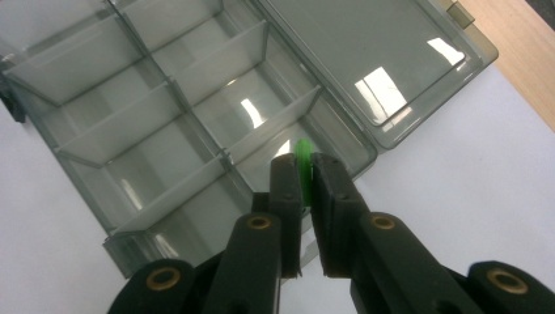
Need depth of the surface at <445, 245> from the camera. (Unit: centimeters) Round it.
18 cm

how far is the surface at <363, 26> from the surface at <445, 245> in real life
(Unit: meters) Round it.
0.16 m

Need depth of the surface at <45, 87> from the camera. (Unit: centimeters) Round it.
16 cm

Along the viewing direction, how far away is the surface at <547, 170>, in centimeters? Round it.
20 cm

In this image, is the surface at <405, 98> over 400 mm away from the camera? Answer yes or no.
no

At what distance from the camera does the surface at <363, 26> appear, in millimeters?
205 mm

